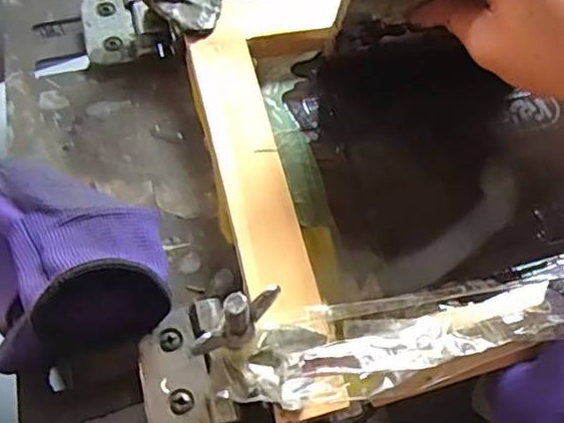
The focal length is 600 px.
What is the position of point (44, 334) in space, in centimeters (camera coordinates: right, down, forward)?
(-10.7, 5.5, 28.0)

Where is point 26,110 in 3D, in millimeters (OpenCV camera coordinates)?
(-155, -62, 374)

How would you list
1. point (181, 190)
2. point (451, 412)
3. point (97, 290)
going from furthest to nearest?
point (451, 412) > point (181, 190) > point (97, 290)

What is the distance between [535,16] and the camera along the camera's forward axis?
0.874 ft

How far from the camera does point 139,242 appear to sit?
30.8 cm

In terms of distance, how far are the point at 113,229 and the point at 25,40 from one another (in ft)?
0.571

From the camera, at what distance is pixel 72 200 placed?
316 millimetres

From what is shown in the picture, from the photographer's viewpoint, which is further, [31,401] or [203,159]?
[203,159]

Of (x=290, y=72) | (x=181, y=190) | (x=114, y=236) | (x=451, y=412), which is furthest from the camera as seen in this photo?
(x=451, y=412)

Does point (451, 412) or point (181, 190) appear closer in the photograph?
point (181, 190)

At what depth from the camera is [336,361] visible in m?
0.258

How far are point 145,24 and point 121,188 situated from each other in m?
0.118

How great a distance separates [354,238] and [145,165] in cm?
13.0

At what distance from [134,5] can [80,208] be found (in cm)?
16.5

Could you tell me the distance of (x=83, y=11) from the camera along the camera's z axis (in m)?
0.405

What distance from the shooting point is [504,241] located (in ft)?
1.215

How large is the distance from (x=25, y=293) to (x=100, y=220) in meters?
0.049

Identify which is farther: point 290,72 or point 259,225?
point 290,72

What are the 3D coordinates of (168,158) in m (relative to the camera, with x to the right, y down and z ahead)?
(-0.067, -0.031, 0.362)

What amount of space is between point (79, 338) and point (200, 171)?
115 mm

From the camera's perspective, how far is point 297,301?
11.80 inches

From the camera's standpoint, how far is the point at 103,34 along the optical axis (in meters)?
0.394

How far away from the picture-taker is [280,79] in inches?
15.40
